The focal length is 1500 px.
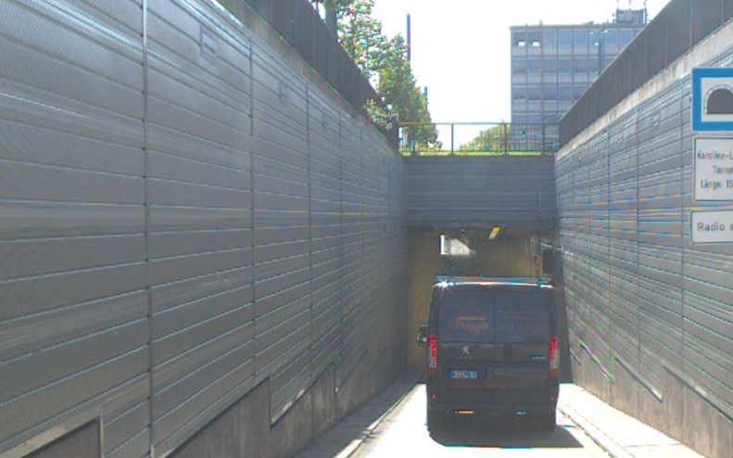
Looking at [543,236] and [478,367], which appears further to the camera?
[543,236]

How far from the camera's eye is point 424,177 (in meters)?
49.6

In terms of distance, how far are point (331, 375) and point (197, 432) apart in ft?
34.8

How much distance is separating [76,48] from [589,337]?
28.2 metres

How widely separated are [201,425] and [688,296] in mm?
9451

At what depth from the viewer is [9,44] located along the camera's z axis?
22.1 ft

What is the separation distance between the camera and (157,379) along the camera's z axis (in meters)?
9.82

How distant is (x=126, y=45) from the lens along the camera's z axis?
910 centimetres

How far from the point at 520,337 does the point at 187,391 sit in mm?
11542

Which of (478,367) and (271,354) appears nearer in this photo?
(271,354)

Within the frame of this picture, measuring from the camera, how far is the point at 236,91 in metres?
13.4

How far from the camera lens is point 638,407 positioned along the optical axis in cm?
2474

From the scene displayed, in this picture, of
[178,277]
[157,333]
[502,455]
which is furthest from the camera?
[502,455]

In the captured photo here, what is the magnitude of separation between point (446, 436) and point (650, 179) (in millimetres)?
5032

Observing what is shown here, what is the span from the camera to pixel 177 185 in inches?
419

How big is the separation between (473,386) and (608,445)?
264 centimetres

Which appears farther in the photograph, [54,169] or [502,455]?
[502,455]

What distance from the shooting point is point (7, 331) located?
6.64m

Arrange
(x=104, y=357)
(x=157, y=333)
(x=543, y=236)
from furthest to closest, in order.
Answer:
(x=543, y=236) > (x=157, y=333) > (x=104, y=357)

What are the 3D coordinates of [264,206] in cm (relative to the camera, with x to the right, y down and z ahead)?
(-100, -21, 1502)

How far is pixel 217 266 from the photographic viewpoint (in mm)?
12244

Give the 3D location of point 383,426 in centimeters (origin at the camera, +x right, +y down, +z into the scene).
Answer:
(25, 290, 2294)

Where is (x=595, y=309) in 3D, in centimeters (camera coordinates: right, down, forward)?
(518, 171, 3356)
